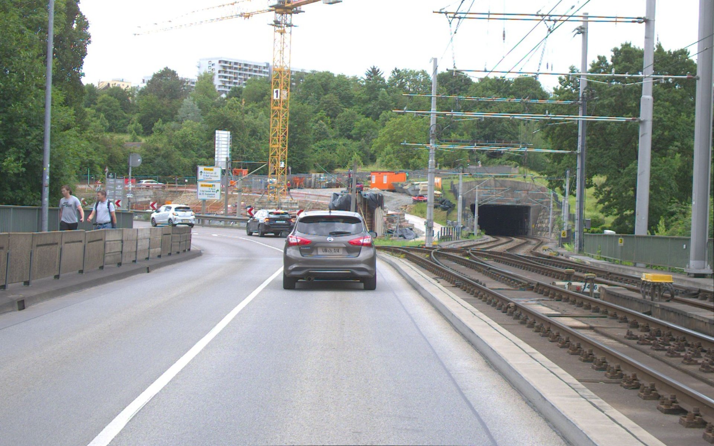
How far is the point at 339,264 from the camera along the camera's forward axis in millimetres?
23009

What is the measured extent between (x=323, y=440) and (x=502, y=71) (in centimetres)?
2393

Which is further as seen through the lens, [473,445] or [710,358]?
[710,358]

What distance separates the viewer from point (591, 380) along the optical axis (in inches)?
465

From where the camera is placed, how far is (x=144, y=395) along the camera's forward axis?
10.0 m

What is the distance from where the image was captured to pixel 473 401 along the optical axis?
33.0ft

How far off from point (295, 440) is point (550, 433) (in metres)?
1.78

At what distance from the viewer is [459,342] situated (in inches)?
574

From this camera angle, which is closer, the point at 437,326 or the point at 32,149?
the point at 437,326

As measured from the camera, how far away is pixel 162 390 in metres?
10.3

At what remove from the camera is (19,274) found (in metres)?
18.7

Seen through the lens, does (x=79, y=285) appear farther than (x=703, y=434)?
Yes

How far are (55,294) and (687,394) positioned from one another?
1186 centimetres

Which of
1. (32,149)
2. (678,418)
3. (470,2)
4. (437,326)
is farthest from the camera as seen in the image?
(470,2)

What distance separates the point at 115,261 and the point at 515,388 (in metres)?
16.9

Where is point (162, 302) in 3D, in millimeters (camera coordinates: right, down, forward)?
(-3025, 1317, 20028)

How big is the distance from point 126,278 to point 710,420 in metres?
18.1

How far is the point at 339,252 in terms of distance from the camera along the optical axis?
75.8ft

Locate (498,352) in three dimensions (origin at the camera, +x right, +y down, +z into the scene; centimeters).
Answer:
(146, 134, 1287)

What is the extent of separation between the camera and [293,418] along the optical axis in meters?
9.15

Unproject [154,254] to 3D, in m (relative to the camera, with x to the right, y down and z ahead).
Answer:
(-4.99, 0.89, 31.86)

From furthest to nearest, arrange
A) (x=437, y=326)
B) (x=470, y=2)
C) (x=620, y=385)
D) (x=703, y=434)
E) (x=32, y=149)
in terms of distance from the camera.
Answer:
(x=470, y=2) > (x=32, y=149) > (x=437, y=326) > (x=620, y=385) > (x=703, y=434)

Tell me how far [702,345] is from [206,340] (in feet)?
18.8
